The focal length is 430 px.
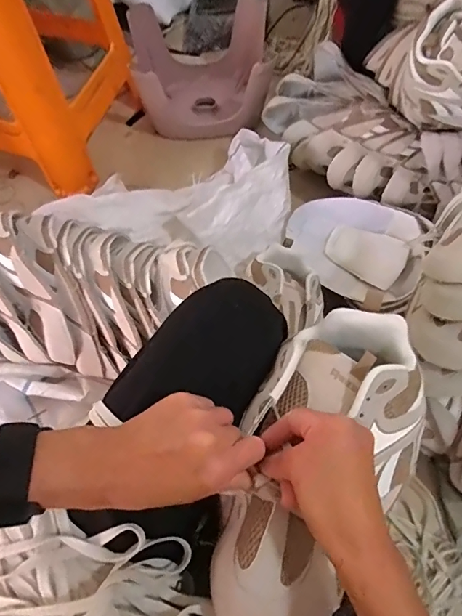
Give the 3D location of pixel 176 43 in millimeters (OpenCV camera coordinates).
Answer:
(-142, -692, 1166)

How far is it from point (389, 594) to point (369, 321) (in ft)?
0.711

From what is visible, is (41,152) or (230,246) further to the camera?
(41,152)

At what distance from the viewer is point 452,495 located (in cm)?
64.8

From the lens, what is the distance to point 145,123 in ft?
3.383

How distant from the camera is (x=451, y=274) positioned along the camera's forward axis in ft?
1.767

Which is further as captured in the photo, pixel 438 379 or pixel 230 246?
pixel 230 246

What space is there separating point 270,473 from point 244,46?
105.4cm

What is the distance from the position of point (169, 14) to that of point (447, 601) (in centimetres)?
142.9

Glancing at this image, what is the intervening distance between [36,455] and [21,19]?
74.0 cm

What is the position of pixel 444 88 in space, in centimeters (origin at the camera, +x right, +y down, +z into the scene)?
(32.4, -33.3, 66.6)

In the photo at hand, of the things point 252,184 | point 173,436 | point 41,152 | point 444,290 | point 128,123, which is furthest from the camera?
point 128,123

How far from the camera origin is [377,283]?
76.3 cm

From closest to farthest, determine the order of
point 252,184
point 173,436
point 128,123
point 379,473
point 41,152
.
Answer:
point 173,436 < point 379,473 < point 252,184 < point 41,152 < point 128,123

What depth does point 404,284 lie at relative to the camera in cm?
76.8

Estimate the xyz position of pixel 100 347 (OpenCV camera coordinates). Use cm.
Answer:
(-18.5, 5.7, 61.6)

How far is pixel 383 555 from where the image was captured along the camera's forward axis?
23.2 cm

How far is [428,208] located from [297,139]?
11.84 inches

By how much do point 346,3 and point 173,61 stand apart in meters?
0.408

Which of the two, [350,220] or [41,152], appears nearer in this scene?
[350,220]

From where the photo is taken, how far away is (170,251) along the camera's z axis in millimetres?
618

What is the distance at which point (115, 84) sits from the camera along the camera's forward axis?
0.928 m

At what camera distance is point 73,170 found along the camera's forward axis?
92.9cm
